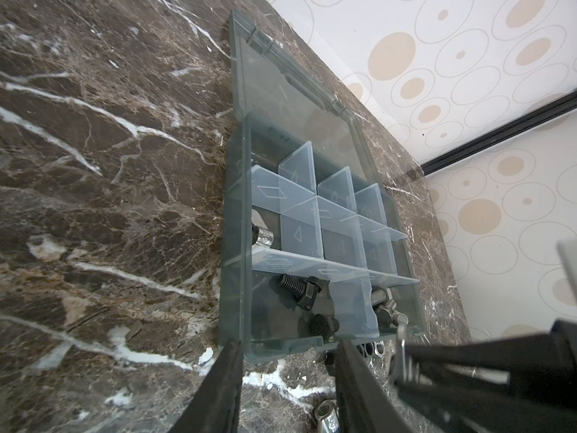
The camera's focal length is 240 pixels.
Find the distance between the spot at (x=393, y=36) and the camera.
Looks like 53.6 centimetres.
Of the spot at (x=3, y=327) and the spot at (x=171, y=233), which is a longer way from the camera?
The spot at (x=171, y=233), it's more distant.
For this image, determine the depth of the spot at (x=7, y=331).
It's roughly 12.2 centimetres from the lens.
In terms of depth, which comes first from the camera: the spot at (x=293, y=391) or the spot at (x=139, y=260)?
The nearer one is the spot at (x=139, y=260).
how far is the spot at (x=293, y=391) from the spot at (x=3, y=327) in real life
approx 20.2 centimetres
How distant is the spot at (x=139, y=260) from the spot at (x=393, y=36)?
About 63.9 centimetres.
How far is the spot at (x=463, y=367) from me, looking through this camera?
About 14.1 centimetres.
